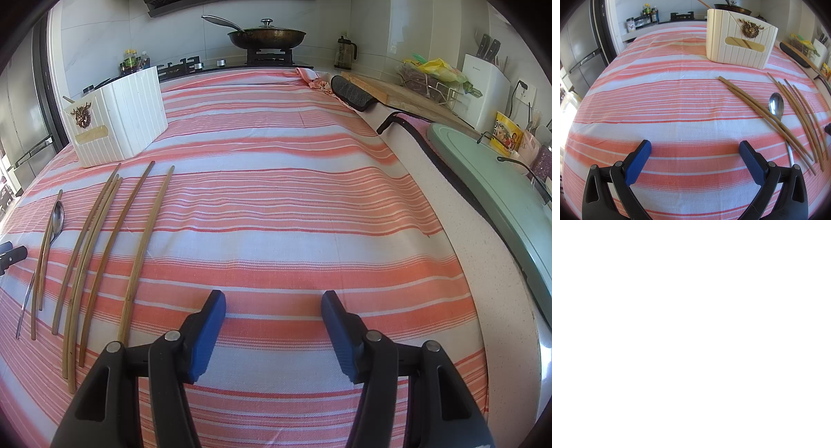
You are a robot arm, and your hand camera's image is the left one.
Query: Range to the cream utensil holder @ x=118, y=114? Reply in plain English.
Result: Somewhere near 188 mm.
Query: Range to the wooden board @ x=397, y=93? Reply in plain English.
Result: Somewhere near 245 mm.
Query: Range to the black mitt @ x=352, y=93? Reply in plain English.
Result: Somewhere near 312 mm.
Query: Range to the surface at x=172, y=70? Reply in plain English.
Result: Somewhere near 626 mm.
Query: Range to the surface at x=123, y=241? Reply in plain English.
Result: Somewhere near 149 mm.
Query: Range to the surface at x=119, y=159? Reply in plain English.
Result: Somewhere near 239 mm.
